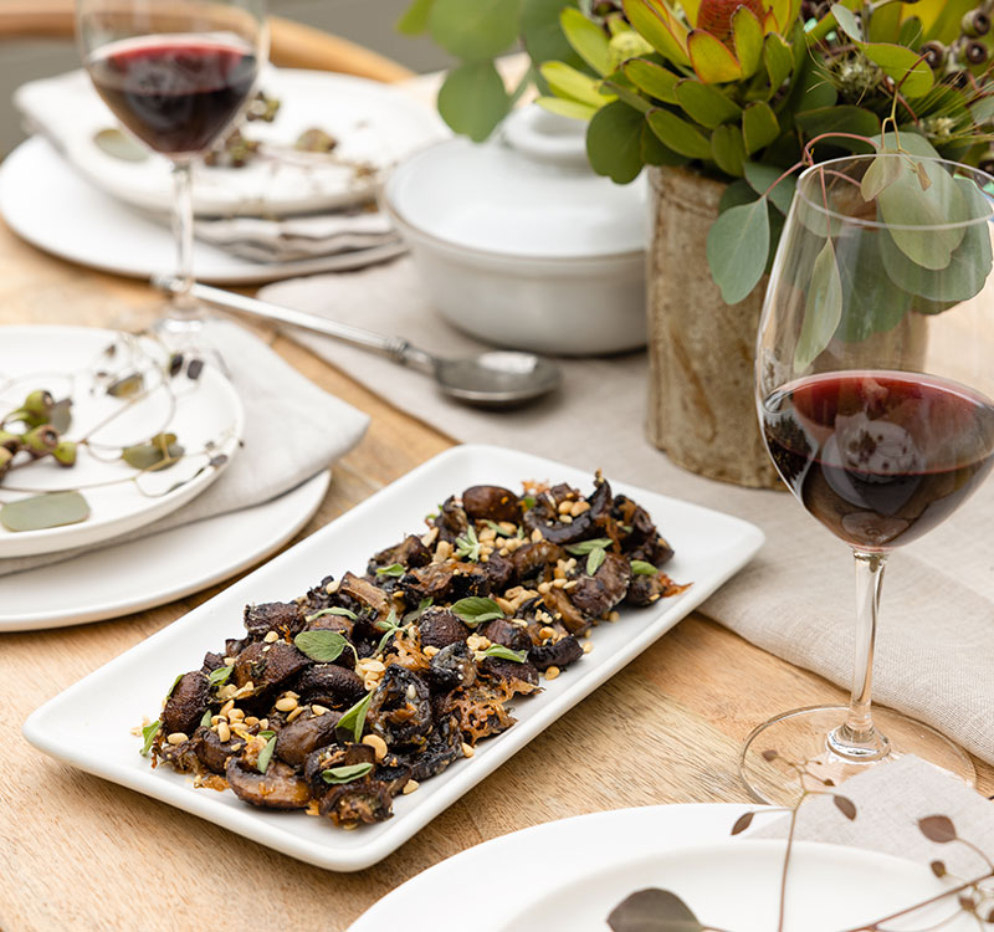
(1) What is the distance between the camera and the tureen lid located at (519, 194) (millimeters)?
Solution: 1004 millimeters
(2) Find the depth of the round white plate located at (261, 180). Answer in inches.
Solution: 45.5 inches
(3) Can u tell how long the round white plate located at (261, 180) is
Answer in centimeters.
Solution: 25.3 centimeters
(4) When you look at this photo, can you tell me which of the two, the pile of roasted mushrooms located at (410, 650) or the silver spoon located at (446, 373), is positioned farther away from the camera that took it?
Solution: the silver spoon
